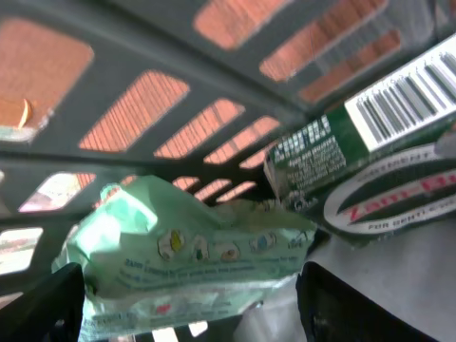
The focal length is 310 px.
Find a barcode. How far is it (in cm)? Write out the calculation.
Location: (444, 81)
Endpoints: (406, 65), (437, 118)
Size in the image = sqrt((437 - 406)^2 + (118 - 65)^2) = 61 px
True size ≈ 1.6 cm
Depth = focal length * true size / size in the image = 310 * 1.6 / 61 = 8.1 cm
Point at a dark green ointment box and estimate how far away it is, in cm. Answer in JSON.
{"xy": [382, 169], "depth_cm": 8.9}
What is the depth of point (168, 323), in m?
0.118
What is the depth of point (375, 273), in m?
0.138
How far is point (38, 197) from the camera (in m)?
0.081
